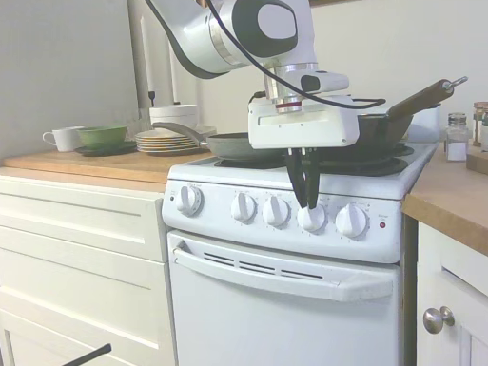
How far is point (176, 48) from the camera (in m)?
0.550
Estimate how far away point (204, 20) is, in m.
0.507
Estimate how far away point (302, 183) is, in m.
0.594
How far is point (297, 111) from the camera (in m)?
0.575
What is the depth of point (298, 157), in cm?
59.8
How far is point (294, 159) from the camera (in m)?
0.598
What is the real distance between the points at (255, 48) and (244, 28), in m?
0.028
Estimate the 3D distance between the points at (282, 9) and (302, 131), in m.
0.178
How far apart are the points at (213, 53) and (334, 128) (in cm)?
19.5
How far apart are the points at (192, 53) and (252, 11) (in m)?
0.118
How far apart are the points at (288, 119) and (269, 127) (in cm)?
4.2
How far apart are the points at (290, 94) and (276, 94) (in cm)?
2.4
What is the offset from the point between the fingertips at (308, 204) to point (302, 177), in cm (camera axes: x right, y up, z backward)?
-1.1, 4.6, 1.4
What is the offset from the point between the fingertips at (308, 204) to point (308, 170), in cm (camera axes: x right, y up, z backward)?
-0.1, 5.7, 2.5
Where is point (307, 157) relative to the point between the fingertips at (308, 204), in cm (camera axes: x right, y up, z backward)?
-0.3, 7.8, 2.8
